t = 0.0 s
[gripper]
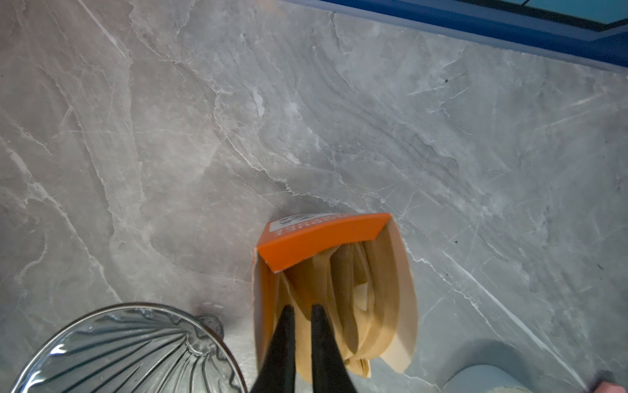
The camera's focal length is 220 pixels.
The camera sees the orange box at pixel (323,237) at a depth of 0.084 m.
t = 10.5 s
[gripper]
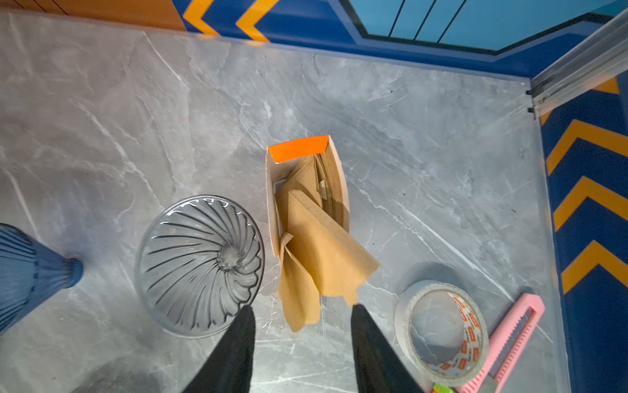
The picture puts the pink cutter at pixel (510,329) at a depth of 0.249 m.
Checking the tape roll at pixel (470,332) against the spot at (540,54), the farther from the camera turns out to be the spot at (540,54).
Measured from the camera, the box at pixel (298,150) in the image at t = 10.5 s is 0.184 m away.
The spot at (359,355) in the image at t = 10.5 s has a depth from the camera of 0.082 m.
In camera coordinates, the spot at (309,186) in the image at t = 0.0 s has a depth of 0.198 m.
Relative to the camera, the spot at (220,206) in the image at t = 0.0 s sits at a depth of 0.192 m.
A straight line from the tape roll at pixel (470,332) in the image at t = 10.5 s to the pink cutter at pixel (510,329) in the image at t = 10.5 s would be 0.044 m long.
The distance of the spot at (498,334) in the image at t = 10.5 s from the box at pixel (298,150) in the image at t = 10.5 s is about 0.297 m.
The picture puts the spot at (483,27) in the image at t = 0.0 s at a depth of 0.232 m.
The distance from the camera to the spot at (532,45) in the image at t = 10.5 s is 0.312 m.
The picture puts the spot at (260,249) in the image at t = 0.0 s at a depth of 0.077 m.
